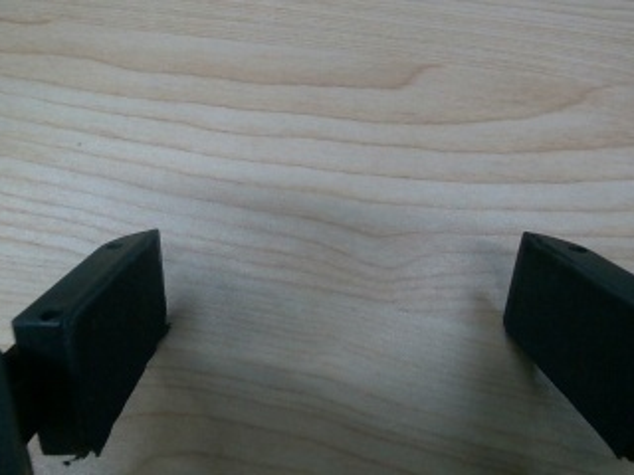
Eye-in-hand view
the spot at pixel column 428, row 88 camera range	14 cm
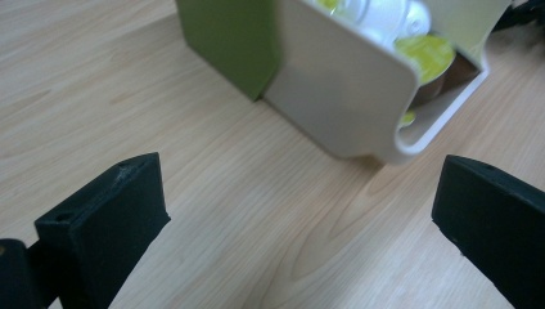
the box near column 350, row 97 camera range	18 cm
